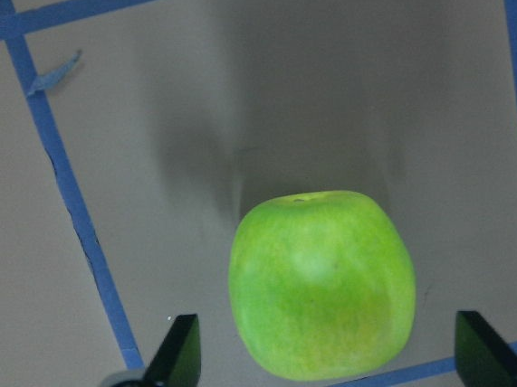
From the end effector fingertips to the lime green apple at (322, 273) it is 0.018m.
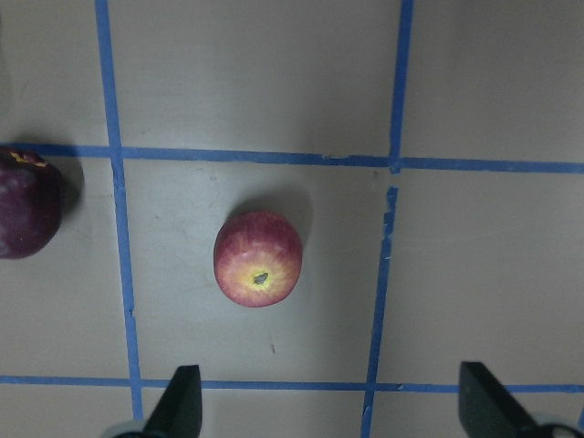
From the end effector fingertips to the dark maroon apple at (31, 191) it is 0.266m.
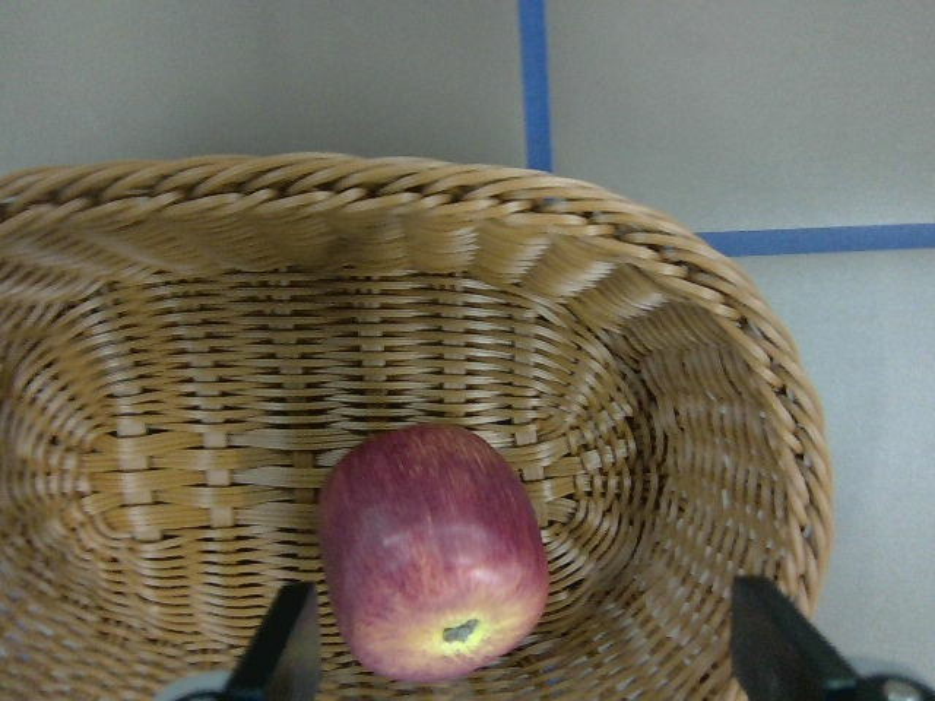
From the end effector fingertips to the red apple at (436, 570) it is 0.057m.
